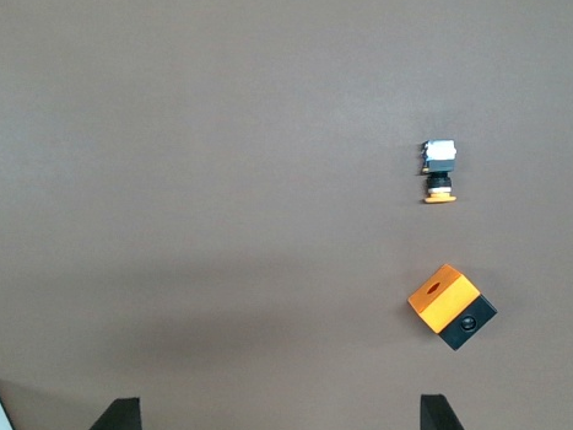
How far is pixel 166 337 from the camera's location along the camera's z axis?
65.8 cm

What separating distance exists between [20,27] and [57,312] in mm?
378

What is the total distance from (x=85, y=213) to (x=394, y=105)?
0.435 m

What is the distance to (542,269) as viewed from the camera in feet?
2.030

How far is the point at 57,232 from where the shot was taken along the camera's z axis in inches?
25.79

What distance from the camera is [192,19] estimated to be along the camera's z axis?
24.41 inches

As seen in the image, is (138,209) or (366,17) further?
(138,209)

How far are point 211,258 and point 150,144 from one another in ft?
0.560

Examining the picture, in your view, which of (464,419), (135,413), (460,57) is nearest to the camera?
(135,413)

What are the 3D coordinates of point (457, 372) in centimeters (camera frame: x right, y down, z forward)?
(23.7, 21.9, 63.9)

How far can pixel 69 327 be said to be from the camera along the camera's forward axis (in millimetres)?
665

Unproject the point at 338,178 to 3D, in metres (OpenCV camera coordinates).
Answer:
(0.068, -0.047, 0.627)

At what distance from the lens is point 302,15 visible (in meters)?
0.611

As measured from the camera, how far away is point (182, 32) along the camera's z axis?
0.622m

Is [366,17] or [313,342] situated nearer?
[366,17]

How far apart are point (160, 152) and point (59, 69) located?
0.168 meters

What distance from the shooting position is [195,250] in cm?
64.6

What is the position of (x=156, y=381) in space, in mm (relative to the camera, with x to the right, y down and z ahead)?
(-181, 233, 665)

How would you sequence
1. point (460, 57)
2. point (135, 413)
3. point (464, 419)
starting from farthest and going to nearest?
1. point (464, 419)
2. point (460, 57)
3. point (135, 413)

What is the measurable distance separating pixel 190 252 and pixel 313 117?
0.243 meters

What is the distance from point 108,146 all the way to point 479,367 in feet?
1.920

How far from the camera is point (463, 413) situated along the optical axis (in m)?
0.644

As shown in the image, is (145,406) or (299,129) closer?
(299,129)
